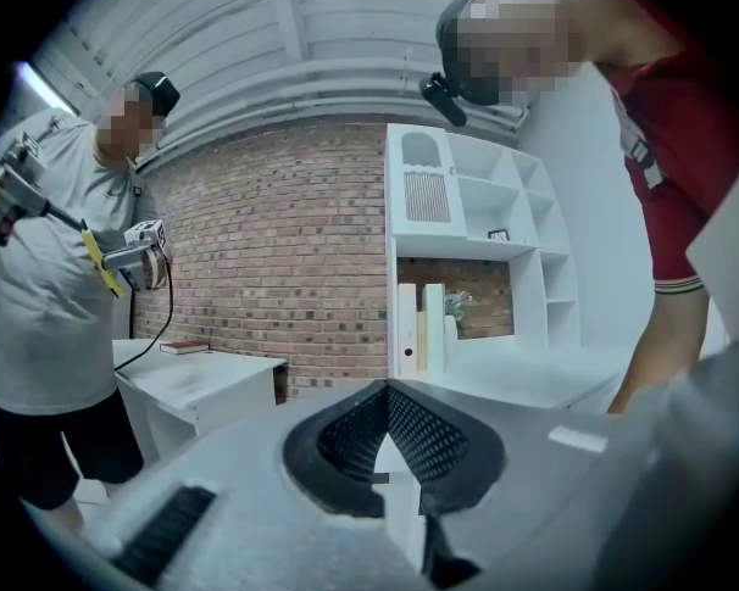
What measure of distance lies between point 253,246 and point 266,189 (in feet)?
1.328

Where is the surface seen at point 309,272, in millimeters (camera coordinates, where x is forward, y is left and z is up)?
(960, 324, 124)

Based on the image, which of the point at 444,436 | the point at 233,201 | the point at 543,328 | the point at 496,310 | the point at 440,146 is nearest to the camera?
the point at 444,436

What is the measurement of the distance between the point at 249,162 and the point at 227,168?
8.14 inches

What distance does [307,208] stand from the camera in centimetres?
100.0

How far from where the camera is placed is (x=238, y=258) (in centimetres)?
97.1

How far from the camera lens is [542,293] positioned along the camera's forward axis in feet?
2.119

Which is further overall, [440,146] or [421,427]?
[440,146]

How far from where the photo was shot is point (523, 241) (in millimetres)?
735

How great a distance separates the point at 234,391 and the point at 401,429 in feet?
2.255

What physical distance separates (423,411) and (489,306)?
3.538 ft

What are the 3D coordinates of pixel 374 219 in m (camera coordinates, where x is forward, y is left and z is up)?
(0.991, -0.029, 0.428)

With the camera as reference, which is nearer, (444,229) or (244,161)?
(444,229)

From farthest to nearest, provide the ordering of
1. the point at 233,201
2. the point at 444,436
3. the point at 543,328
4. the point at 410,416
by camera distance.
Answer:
the point at 233,201 > the point at 543,328 > the point at 410,416 > the point at 444,436

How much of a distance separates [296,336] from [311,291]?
25.0cm

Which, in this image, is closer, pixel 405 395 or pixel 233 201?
pixel 405 395

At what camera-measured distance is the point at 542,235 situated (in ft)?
2.715

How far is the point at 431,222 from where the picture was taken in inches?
25.75

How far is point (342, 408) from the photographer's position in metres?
0.081

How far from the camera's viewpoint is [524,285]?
0.756 meters

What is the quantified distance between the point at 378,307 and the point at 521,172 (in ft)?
4.233

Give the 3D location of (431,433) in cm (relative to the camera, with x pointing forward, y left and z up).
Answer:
(7.2, -2.8, -6.5)

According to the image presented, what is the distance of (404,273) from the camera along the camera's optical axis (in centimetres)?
95.0
